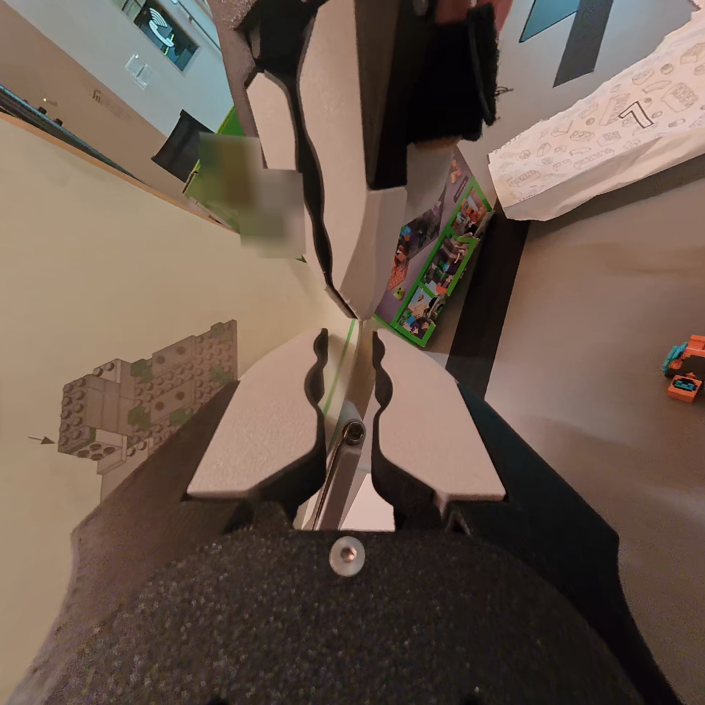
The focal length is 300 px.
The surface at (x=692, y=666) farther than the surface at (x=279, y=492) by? 3.6 in
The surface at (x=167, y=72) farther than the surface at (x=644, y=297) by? 128.1 in
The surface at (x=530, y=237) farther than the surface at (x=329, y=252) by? 7.8 in
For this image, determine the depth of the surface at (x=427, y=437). 3.0 in
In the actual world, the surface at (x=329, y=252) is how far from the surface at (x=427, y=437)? 3.2 in
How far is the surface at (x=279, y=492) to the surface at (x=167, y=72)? 206.5 in
